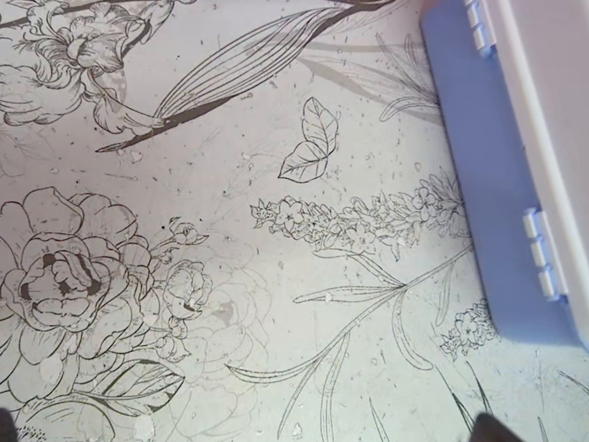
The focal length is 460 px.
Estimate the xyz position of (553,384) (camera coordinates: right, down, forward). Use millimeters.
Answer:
(182, 108, 361)

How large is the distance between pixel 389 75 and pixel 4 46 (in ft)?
0.90

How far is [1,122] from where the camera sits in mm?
249

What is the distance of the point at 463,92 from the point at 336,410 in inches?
8.76

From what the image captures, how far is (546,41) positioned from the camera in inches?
10.97

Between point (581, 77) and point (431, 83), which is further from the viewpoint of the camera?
point (431, 83)

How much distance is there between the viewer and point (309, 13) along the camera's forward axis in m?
0.35

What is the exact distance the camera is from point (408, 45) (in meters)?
0.38

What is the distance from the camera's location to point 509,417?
0.34 m

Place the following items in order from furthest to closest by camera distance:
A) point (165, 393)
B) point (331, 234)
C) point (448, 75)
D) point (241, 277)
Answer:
point (448, 75) → point (331, 234) → point (241, 277) → point (165, 393)

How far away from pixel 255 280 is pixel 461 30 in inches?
8.65

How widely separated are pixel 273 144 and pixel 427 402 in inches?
7.39

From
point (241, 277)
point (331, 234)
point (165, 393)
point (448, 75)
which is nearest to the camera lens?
point (165, 393)

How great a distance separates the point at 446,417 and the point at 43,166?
294 mm

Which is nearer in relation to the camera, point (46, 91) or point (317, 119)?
point (46, 91)

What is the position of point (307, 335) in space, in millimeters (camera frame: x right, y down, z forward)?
(6, 66, 295)

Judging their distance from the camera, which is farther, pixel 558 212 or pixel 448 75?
pixel 448 75

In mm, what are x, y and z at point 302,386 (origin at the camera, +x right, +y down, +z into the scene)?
(2, 92, 287)

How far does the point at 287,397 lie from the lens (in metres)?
0.28

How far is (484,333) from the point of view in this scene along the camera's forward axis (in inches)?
13.60

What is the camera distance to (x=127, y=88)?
0.28m

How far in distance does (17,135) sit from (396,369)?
0.27 m

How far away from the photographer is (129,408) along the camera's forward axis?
24.7 cm
